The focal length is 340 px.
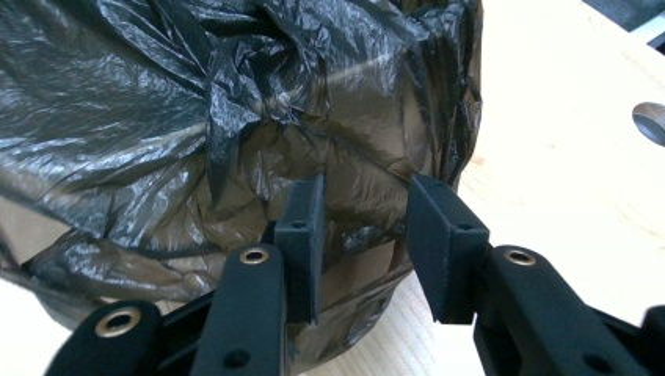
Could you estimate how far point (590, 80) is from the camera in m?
0.313

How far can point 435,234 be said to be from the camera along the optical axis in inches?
3.24

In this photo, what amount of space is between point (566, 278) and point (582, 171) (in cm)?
9.2

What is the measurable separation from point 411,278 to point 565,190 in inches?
5.65

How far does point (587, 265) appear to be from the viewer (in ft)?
0.762

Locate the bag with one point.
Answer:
(157, 101)

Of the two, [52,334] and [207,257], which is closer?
[207,257]

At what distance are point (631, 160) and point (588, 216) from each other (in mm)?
74

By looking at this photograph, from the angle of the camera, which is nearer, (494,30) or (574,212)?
(574,212)

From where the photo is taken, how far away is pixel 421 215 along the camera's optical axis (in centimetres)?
9.3

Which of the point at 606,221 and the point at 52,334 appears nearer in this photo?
the point at 52,334

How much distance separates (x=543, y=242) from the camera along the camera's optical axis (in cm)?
23.8

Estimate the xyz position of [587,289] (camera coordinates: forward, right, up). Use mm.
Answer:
(225, 170, -68)

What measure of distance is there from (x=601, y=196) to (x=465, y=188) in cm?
10.7

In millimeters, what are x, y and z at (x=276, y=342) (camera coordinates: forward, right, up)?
(50, -8, -23)

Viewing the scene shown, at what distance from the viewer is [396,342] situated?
0.202 metres

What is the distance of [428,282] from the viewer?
0.086m

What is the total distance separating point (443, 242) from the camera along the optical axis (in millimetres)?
77
